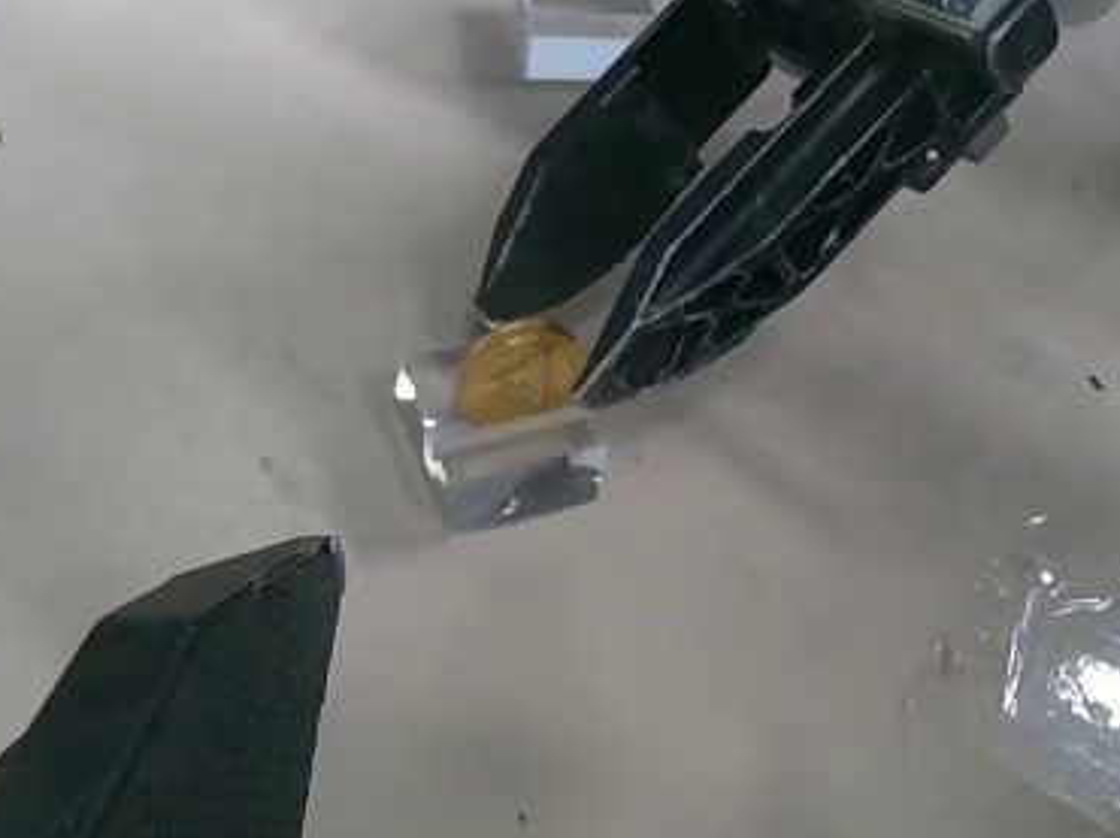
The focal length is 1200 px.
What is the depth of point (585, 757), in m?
0.193
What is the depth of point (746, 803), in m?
0.192
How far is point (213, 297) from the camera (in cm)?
23.6
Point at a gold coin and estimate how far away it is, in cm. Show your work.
Pixel: (525, 370)
Opposite edges: (458, 385), (584, 352)
Size in the image = sqrt((584 - 458)**2 + (385 - 352)**2) = 130 px
Actual size ~ 2.3 cm
Distance from the camera = focal length * actual size / size in the image = 1200 * 2.3 / 130 = 21.2 cm
